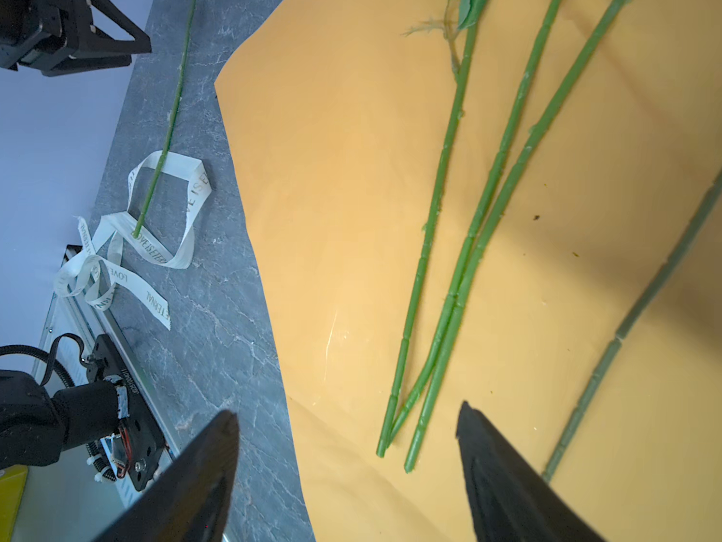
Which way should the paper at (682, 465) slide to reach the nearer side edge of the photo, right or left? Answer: right
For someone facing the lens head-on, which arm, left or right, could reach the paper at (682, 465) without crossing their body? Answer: left
